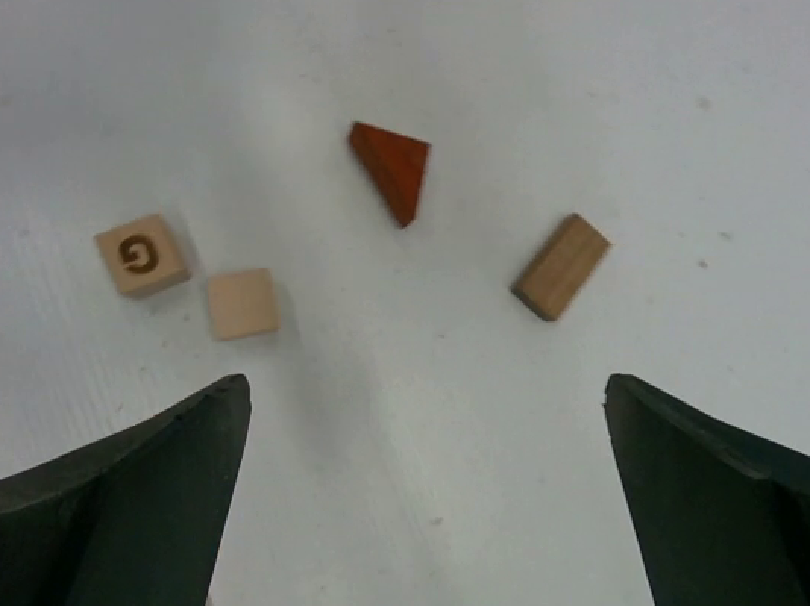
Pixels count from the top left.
Query: If a strip of tape covers one side edge of the picture far enough to hide the reddish triangle but not the tan block at [141, 253], which edge is it on: right or left?
Result: Right.
Query: If the image were spun half a turn in its own plane, would the reddish triangle lie to the left or right of the tan block at [141, 253]?
Result: Left.
Query: In a Cartesian frame with y pointing up over the image, would subtracting the y of the tan block at [141, 253] from the y of the reddish triangle give a negative or positive number?
Result: Positive.
